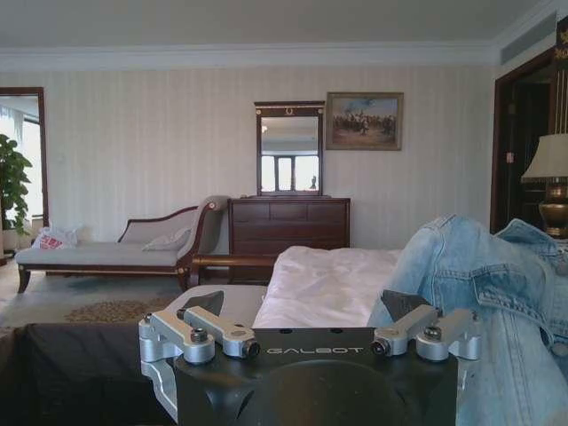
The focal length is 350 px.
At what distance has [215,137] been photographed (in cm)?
375.0

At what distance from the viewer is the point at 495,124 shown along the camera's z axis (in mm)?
3539

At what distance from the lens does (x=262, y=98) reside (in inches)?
146.01

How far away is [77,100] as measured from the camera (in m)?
3.778

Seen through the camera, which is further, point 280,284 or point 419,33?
point 419,33

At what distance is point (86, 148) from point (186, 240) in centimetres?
173.1

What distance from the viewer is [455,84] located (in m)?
3.626

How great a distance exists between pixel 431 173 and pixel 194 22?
9.087 ft

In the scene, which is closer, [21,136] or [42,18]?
[42,18]

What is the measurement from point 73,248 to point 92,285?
1.446 ft

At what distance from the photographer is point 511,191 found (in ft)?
11.479

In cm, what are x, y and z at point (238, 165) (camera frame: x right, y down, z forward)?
(-50.6, -55.7, 376.0)

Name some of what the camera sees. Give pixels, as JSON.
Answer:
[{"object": "denim", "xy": [478, 267]}]

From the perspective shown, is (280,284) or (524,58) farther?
(524,58)

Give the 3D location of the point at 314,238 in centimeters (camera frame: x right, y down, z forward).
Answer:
(27.4, 19.7, 331.1)

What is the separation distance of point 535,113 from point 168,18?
3588 mm

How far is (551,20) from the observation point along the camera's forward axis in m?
2.794

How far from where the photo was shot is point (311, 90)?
368.6 cm
